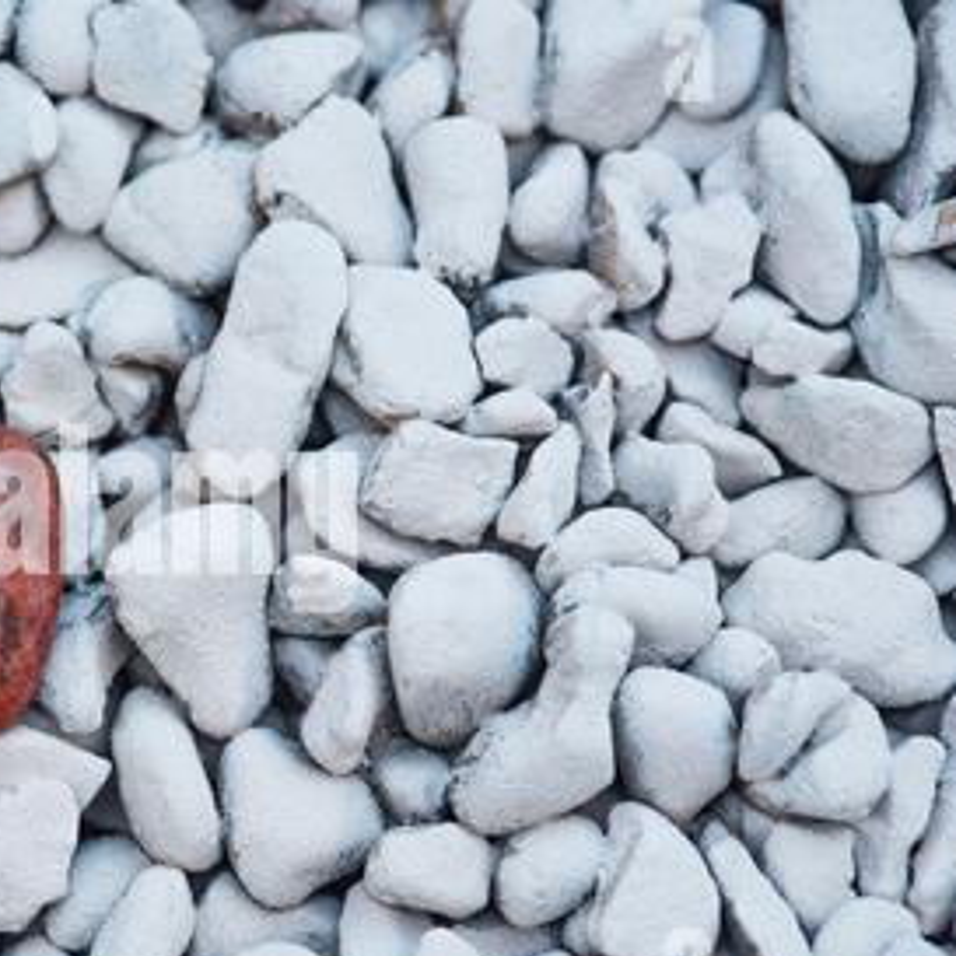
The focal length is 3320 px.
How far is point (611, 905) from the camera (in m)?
0.467
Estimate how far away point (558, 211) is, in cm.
50.5
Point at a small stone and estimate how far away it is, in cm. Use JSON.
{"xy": [470, 656], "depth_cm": 47.9}
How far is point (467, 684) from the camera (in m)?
0.481
